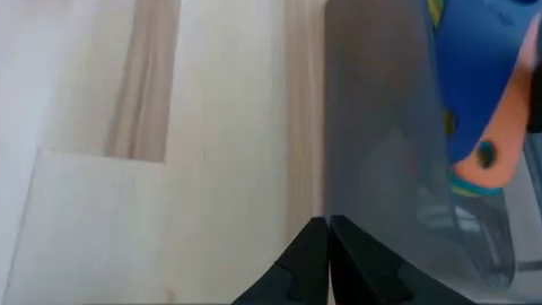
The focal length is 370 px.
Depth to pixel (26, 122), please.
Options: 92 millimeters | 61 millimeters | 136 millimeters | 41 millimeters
136 millimeters
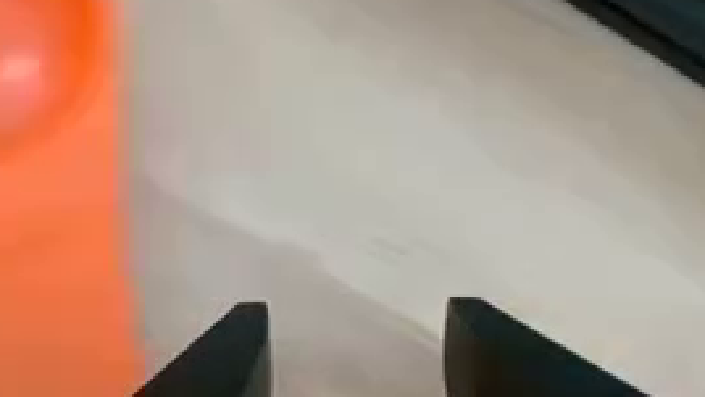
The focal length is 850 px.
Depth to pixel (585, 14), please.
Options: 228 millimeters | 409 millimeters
228 millimeters
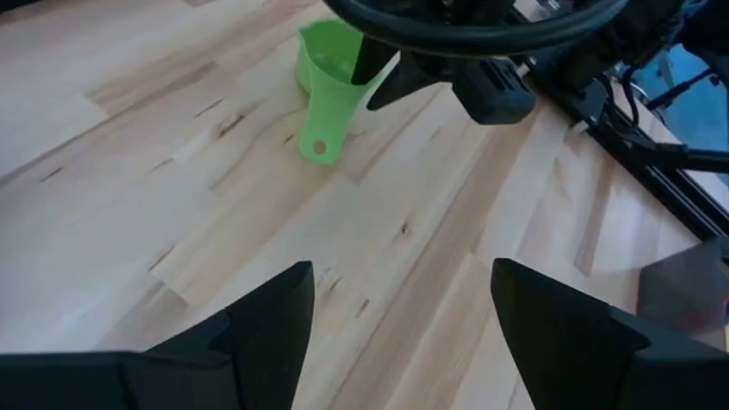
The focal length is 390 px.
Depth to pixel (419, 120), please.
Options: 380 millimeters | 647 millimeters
380 millimeters
